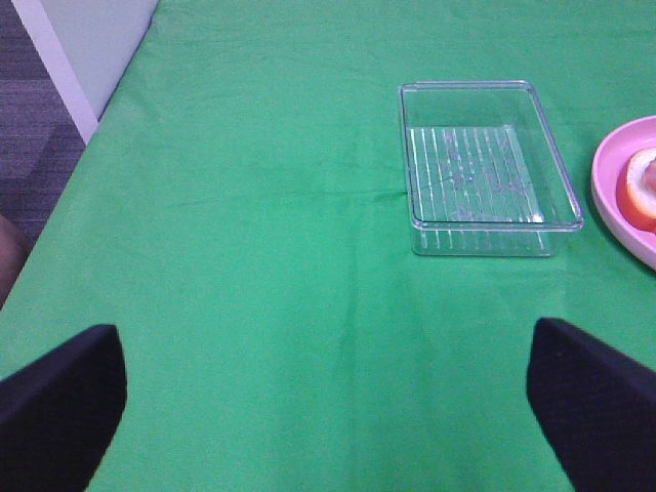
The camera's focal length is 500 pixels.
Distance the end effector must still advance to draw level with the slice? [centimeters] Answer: 33.5 centimetres
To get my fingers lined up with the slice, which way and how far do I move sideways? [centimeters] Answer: right 28.3 centimetres
